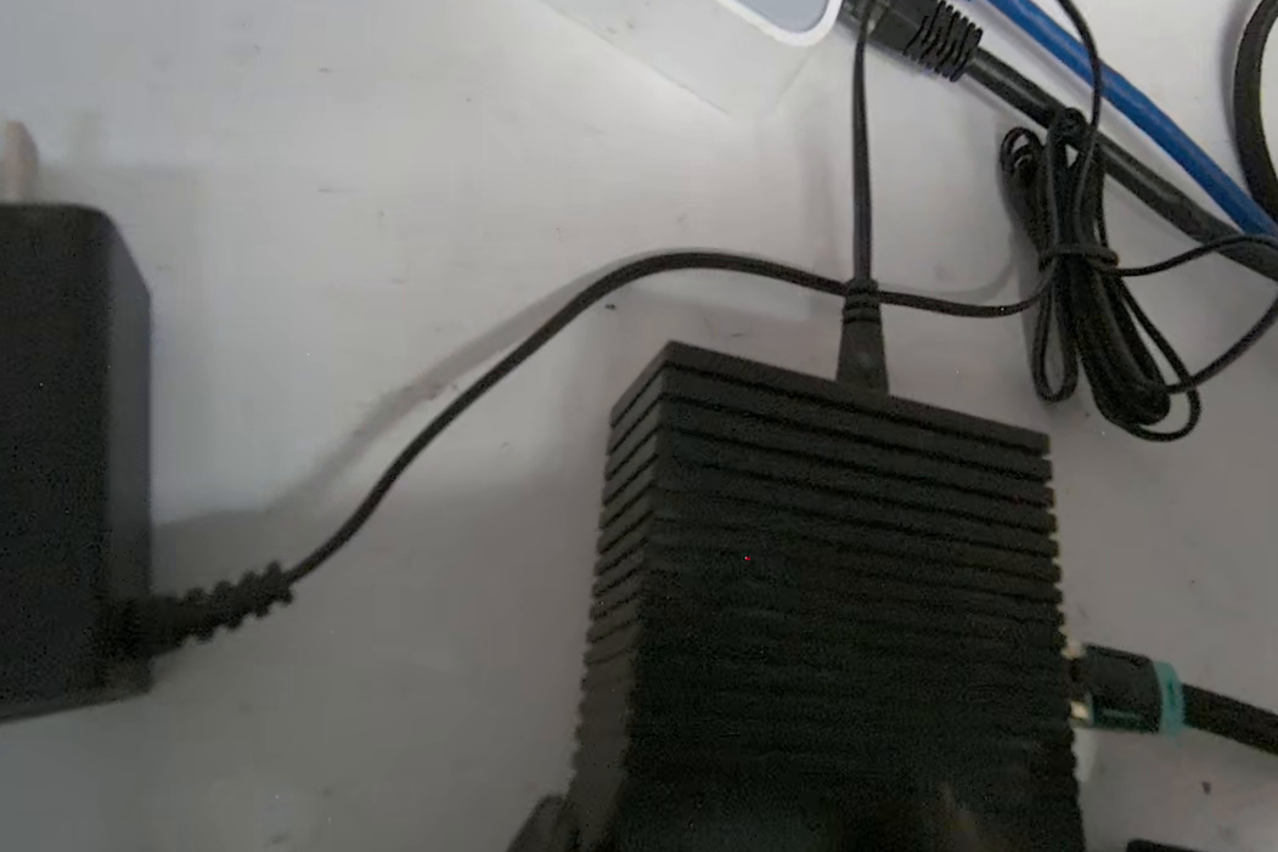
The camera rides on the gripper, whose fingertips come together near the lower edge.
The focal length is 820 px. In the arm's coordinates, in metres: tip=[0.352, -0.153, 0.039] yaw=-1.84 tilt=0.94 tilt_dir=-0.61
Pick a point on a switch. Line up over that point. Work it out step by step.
Switch: at (831, 563)
Going straight down, the gripper lands at: (747, 839)
Offset right in the picture ≈ 0.010 m
Offset up in the picture ≈ 0.030 m
Picture right, in the arm's axes = (cos(yaw), sin(yaw)) = (cos(-1.84), sin(-1.84)) = (-0.266, -0.964)
Picture up, in the arm's axes = (-sin(yaw), cos(yaw)) = (0.964, -0.266)
Move = offset right × picture right + offset up × picture up = 0.010 × (-0.266, -0.964) + 0.030 × (0.964, -0.266) = (0.026, -0.018) m
Goal = tip + move = (0.352, -0.153) + (0.026, -0.018) = (0.378, -0.171) m
Length of the move = √(0.026² + (-0.018)²) = 0.032 m
Lined up before the move (within 0.02 m)? 0.032 ≥ 0.02, so no
